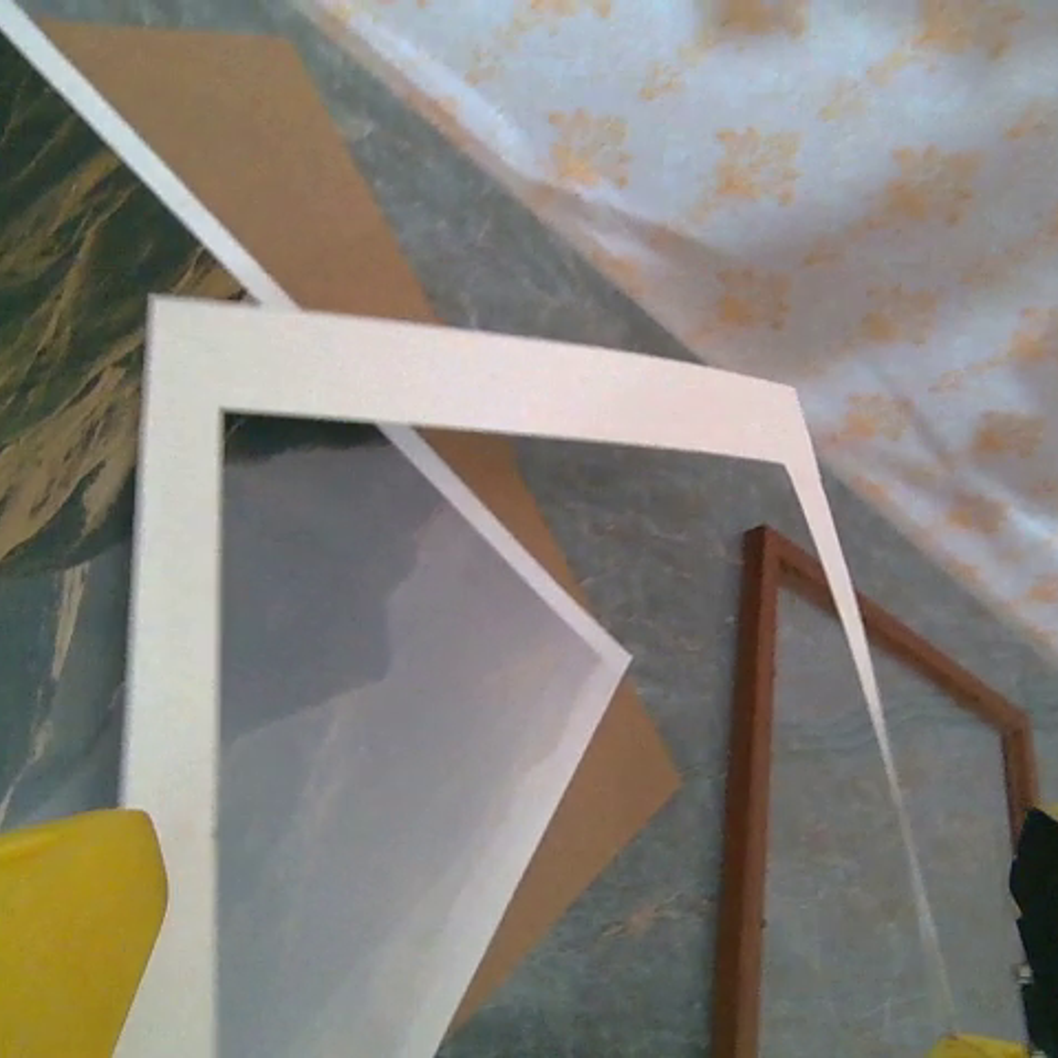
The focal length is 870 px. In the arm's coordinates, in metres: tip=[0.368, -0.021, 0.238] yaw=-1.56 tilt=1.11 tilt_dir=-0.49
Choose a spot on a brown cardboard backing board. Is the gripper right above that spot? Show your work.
Brown cardboard backing board: pixel (223, 104)
Where the gripper would land: (45, 914)
Gap right in the image ≈ -0.007 m (measured in the arm's xy plane; from this camera angle, the point appears right of the landing spot)
Gap up in the image ≈ 0.323 m
Image right, in the arm's axes = (cos(yaw), sin(yaw)) = (cos(-1.56), sin(-1.56)) = (0.011, -1.000)
Image up, in the arm's axes = (-sin(yaw), cos(yaw)) = (1.000, 0.011)
Move = gap right × image right + gap up × image up = -0.007 × (0.011, -1.000) + 0.323 × (1.000, 0.011) = (0.323, 0.011) m
Target = tip + move = (0.368, -0.021) + (0.323, 0.011) = (0.691, -0.010) m
Length of the move = √(0.323² + 0.011²) = 0.323 m
Lined up (within 0.02 m)? 0.323 ≥ 0.02, so no
